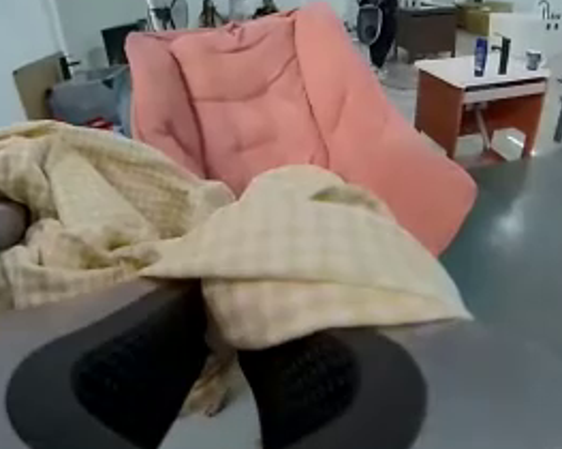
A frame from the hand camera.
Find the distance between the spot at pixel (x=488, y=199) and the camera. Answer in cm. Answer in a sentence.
Measured from the camera, the spot at pixel (x=488, y=199) is 146.6cm away.
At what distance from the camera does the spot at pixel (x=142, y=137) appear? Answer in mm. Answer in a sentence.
In camera coordinates, the spot at pixel (x=142, y=137) has a depth of 692mm.
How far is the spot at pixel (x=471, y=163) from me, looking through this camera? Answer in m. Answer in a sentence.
The spot at pixel (x=471, y=163) sits 1.887m from the camera.
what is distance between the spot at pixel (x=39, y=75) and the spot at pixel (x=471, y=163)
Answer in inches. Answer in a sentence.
The direct distance between the spot at pixel (x=39, y=75) and the spot at pixel (x=471, y=163) works out to 113.2in.
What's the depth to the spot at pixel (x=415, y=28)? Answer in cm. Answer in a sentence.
From the lens, the spot at pixel (x=415, y=28) is about 382.4cm away.
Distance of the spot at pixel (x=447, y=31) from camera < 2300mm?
No.
